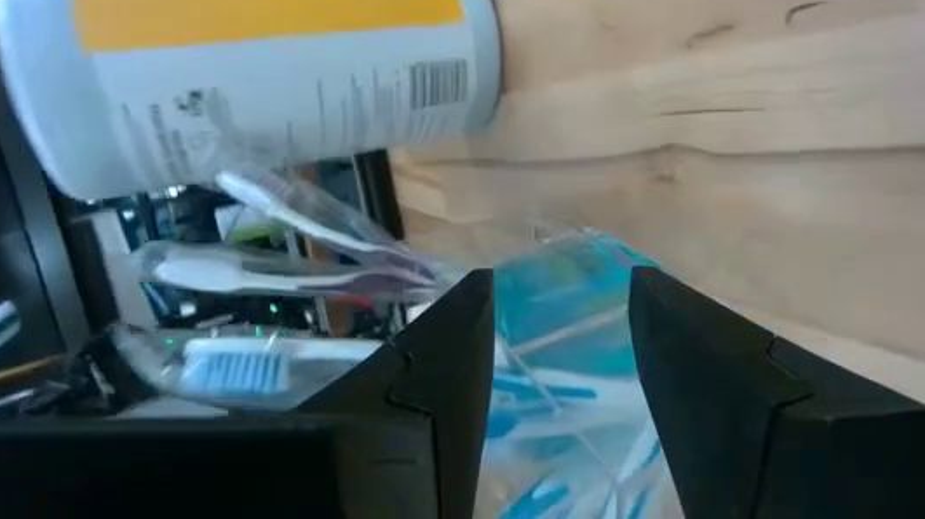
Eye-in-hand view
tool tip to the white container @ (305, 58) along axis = 17.0 cm
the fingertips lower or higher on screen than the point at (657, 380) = higher
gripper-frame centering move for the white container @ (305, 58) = 10.9 cm left and 2.6 cm up
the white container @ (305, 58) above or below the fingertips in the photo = above
